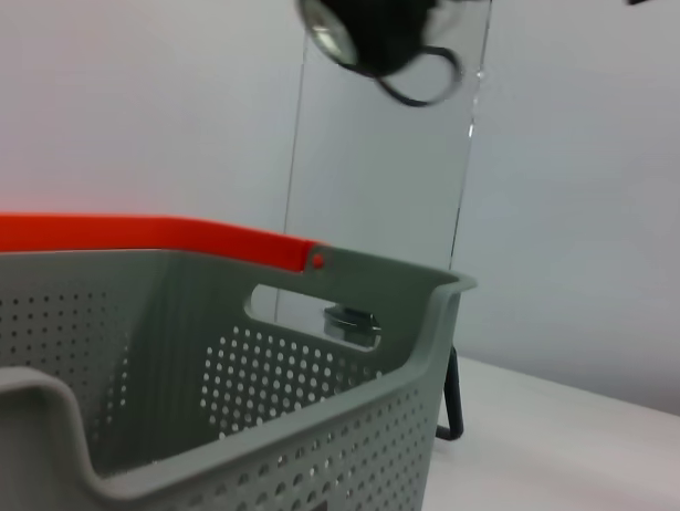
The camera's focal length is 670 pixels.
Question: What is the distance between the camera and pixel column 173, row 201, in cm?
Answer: Roughly 52.7 cm.

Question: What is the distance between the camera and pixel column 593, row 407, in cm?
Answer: Roughly 79.8 cm.

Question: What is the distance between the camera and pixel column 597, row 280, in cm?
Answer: Roughly 89.7 cm.

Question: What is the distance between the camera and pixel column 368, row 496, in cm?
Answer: Roughly 30.7 cm.

